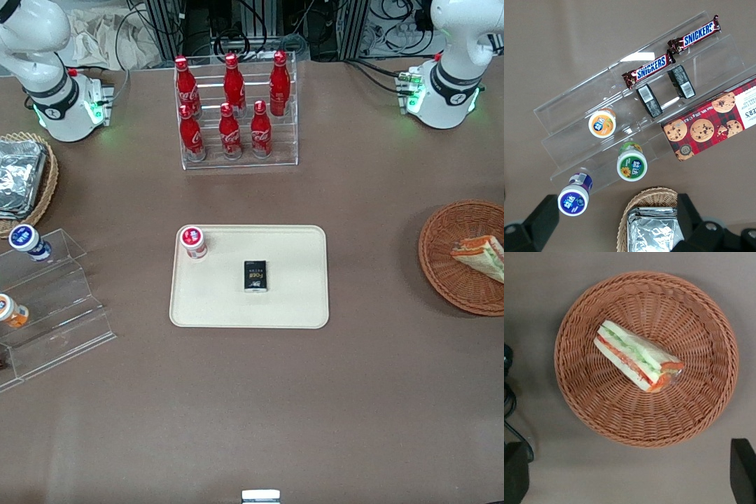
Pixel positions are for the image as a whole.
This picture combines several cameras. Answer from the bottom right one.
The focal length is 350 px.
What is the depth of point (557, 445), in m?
0.655
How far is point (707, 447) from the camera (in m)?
0.651
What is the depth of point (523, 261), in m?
0.583
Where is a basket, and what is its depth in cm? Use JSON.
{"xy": [699, 310], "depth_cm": 56.2}
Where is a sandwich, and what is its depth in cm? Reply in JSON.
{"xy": [637, 355], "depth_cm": 50.6}
